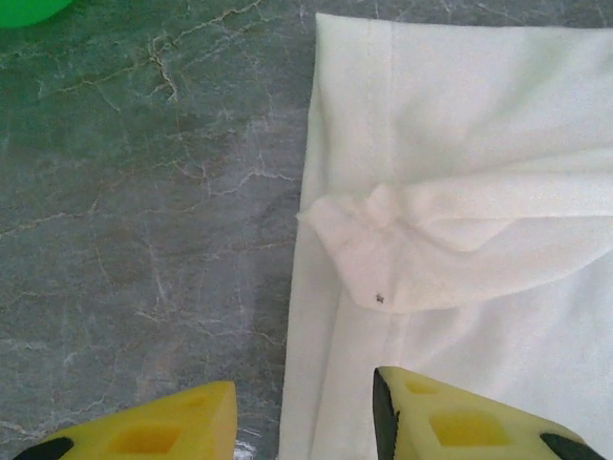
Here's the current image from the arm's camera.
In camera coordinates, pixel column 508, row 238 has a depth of 0.114m.
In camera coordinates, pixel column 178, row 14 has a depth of 0.134m.
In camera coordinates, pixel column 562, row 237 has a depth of 0.112m.
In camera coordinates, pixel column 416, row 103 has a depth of 0.123m.
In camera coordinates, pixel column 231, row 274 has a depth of 0.134m.
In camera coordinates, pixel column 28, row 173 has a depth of 0.142m.
